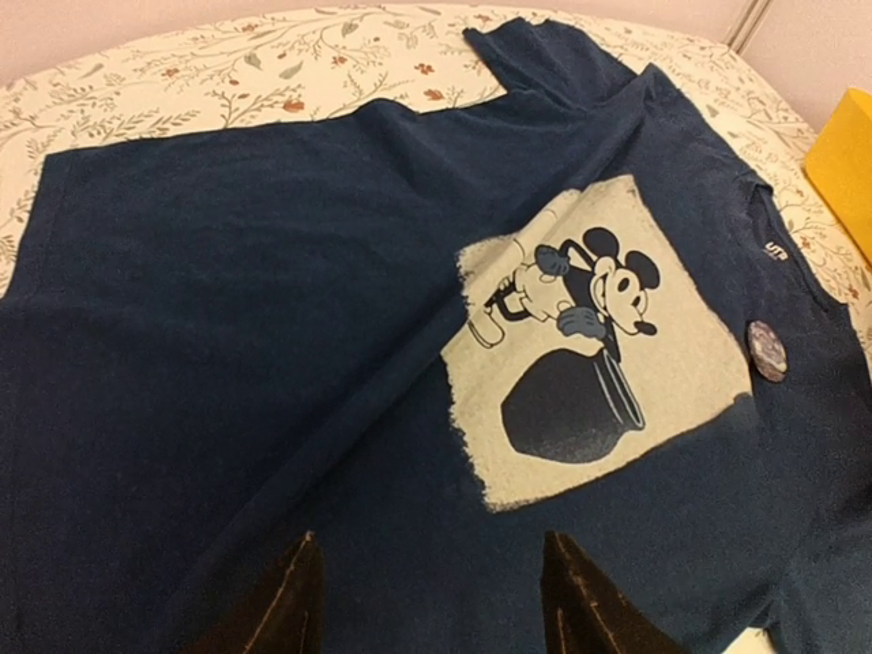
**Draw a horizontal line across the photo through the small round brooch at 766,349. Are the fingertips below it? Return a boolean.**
True.

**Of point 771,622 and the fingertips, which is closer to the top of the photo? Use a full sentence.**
The fingertips are nearer the top of the photo than point 771,622.

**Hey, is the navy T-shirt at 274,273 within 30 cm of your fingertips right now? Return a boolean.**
true

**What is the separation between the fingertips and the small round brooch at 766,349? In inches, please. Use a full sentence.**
From the end effector fingertips to the small round brooch at 766,349 it is 10.8 in.

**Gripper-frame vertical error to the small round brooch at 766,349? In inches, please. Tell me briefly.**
Go 1.5 in down.

